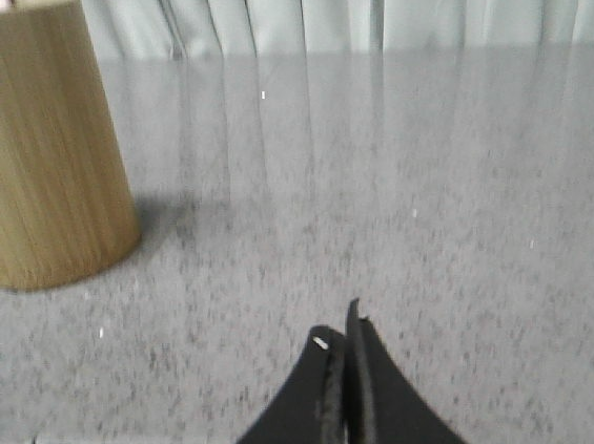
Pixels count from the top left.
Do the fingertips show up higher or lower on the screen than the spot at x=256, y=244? The fingertips are lower in the image.
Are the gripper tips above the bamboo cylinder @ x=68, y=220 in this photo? No.
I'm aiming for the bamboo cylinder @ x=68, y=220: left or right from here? For the bamboo cylinder @ x=68, y=220, it's left.
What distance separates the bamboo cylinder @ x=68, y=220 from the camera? The depth is 0.256 m.
